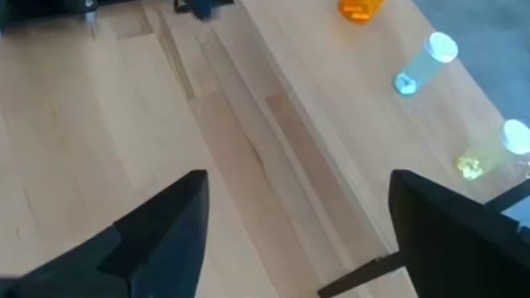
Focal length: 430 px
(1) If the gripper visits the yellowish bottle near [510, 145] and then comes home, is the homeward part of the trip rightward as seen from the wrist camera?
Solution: no
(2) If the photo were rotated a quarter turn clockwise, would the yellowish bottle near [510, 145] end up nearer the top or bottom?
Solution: bottom
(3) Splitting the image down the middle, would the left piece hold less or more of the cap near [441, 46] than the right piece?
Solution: less
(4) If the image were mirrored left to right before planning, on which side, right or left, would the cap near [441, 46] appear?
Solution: left
